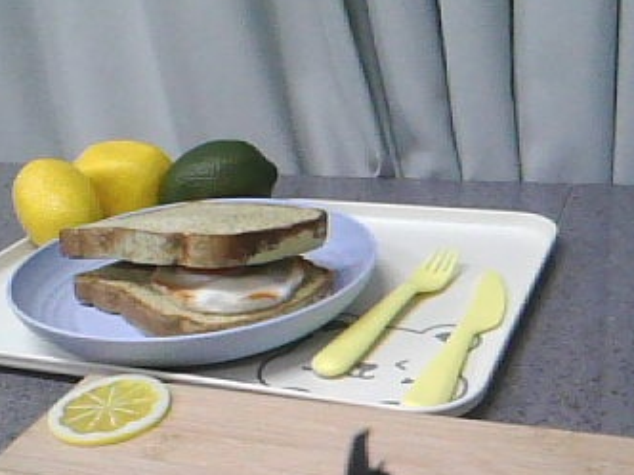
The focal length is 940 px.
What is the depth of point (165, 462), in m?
0.417
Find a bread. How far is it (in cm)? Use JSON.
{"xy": [199, 233], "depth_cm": 50.7}
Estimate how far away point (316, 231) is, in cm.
53.6
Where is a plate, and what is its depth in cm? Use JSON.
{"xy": [46, 306], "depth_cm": 56.7}
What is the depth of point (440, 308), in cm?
56.0
